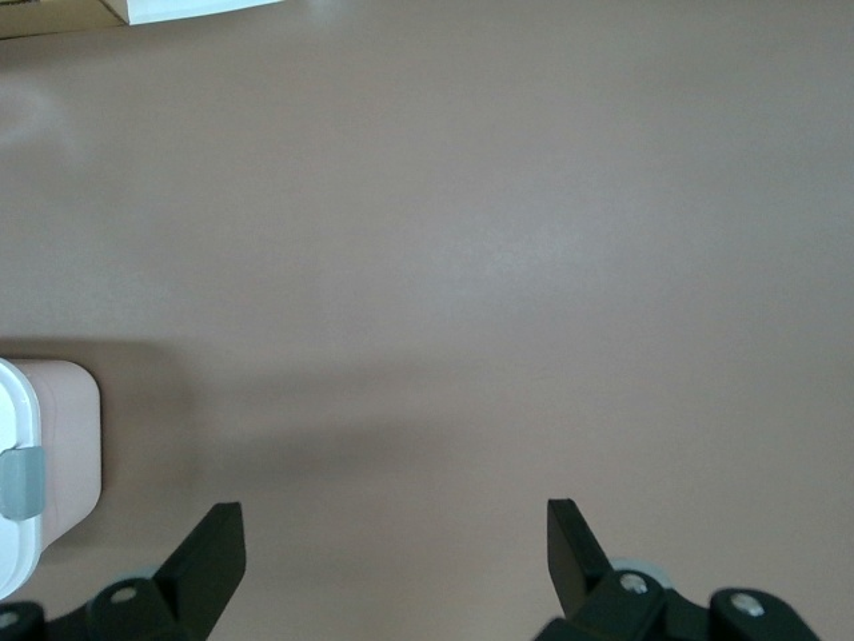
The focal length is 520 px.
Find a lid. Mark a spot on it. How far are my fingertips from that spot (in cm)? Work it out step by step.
Where the fingertips would meet: pixel (396, 510), depth ~ 16.4 cm
Lid: pixel (22, 457), depth ~ 47.0 cm
Ahead = object depth - fingertip depth = 47.0 - 16.4 = 30.6 cm
Right of the fingertips ~ -36.5 cm
Down from the fingertips ~ 6.4 cm
Distance = sqrt(ahead**2 + right**2 + down**2) = sqrt(30.6**2 + (-36.5)**2 + 6.4**2) = 48.1 cm
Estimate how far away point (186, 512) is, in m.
0.622
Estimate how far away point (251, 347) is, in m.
0.610
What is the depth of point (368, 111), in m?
0.594
